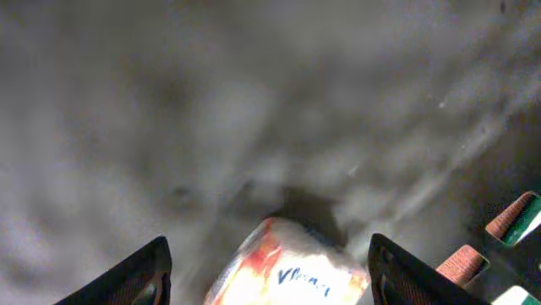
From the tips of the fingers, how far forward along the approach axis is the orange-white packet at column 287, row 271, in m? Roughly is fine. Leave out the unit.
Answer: 0.01
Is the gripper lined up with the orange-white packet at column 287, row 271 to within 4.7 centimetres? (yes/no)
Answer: yes
